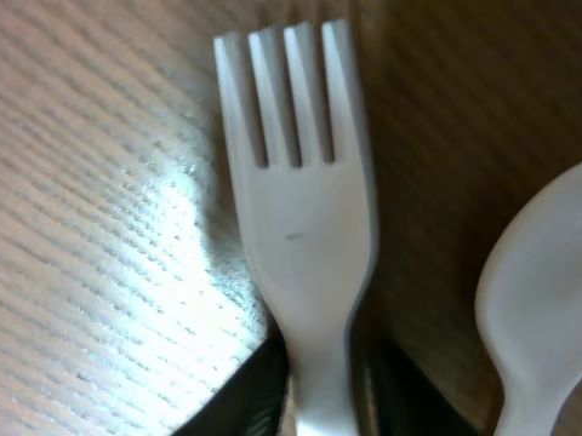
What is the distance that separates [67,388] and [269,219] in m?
0.076

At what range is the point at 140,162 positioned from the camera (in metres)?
0.080

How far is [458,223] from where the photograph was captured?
0.080 metres

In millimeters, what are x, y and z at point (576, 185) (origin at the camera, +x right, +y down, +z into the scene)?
(48, -5, 62)

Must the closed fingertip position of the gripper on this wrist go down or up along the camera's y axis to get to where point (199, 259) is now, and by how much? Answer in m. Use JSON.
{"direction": "up", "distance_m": 0.025}

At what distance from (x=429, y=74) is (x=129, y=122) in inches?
2.23

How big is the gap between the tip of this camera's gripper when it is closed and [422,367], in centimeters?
2.6

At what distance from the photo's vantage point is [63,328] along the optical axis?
0.098m

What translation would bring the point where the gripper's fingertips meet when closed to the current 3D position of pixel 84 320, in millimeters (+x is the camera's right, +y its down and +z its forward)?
(-56, -10, 2)

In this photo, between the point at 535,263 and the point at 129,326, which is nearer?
the point at 535,263

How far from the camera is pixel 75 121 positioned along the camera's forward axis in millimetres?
78

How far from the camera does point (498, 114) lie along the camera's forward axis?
0.070 meters

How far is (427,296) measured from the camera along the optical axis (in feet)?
0.287

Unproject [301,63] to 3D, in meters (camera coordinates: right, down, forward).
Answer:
(0.002, -0.026, 0.066)

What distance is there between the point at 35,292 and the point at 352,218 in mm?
75

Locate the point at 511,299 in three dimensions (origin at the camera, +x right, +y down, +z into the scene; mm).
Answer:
(44, 16, 75)

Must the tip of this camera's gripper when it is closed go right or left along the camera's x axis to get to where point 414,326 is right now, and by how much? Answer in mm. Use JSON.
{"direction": "right", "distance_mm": 22}

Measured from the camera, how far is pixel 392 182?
0.254 feet

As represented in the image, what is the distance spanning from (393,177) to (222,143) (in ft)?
0.111

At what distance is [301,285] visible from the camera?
0.079 meters

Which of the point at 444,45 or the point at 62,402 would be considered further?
the point at 62,402

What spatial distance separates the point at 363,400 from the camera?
10.0 cm

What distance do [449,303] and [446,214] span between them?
0.022 m
